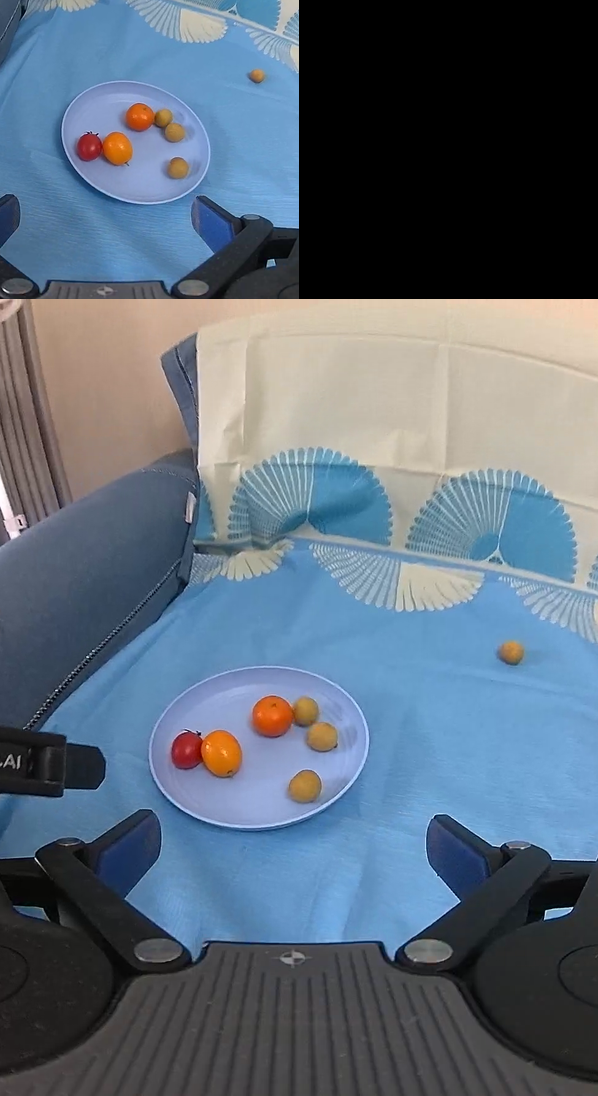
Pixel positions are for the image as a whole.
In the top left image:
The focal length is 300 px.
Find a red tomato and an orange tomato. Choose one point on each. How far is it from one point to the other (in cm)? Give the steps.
Red tomato: pixel (88, 145), depth ≈ 35.1 cm
Orange tomato: pixel (117, 148), depth ≈ 35.0 cm
Offset across the image ≈ 3.3 cm
Depth offset = 35.1 − 35.0 = 0.1 cm
Total distance = √(offset across the image² + depth offset²) = √(3.3² + 0.1²) = 3.3 cm
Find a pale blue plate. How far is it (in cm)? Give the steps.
Position in the image: (140, 186)
Edge pixels: (62, 118), (208, 167)
Size in pixels = √((208 − 62)² + (167 − 118)²) = 154 px
Real size ≈ 19.5 cm
Distance from the camera = focal length × real size / size in pixels = 300 × 19.5 / 154 = 38.0 cm
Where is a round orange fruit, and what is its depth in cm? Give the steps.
Position in the image: (139, 117)
Edge pixels: (129, 107), (149, 127)
Size in pixels = √((149 − 129)² + (127 − 107)²) = 28 px
Real size ≈ 3.7 cm
Distance from the camera = focal length × real size / size in pixels = 300 × 3.7 / 28 = 39.6 cm
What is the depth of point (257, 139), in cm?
43.6
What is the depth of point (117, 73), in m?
0.48
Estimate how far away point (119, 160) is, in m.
0.35
